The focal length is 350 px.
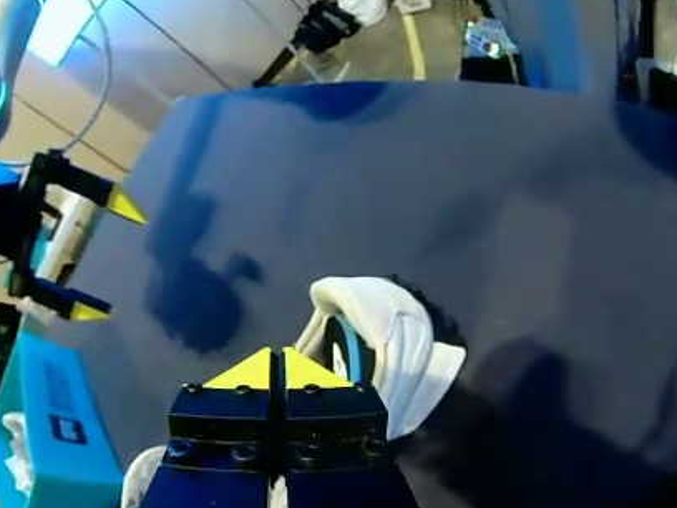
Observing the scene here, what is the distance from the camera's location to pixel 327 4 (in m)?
1.902

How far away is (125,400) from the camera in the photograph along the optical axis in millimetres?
422

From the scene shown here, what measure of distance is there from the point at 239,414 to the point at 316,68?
222.5cm

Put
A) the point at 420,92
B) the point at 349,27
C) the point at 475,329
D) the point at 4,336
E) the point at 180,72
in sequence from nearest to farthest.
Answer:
the point at 475,329, the point at 420,92, the point at 4,336, the point at 180,72, the point at 349,27

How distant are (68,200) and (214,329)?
66.04 inches

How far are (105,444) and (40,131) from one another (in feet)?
5.987

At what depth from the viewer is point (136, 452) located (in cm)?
36.5

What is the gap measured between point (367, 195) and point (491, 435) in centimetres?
25.1

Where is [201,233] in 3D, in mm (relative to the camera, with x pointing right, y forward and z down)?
(-199, 484, -28)

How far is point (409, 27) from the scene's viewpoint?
5.452 feet

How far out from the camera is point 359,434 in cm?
7.9

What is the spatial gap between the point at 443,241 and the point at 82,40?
2.015m

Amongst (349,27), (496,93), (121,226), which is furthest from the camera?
(349,27)

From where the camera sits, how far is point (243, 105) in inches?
23.40

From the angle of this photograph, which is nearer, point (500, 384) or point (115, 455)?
point (500, 384)

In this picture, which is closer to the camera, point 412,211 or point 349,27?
point 412,211

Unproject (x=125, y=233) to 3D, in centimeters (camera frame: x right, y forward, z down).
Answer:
(-45.3, 65.1, -3.6)

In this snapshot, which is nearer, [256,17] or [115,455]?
[115,455]

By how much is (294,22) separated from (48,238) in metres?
2.098

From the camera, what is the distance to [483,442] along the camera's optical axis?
0.682ft

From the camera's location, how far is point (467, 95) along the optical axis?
331 mm

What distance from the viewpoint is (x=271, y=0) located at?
1857 millimetres

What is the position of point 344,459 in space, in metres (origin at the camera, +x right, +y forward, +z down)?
(0.003, 0.072, 0.048)
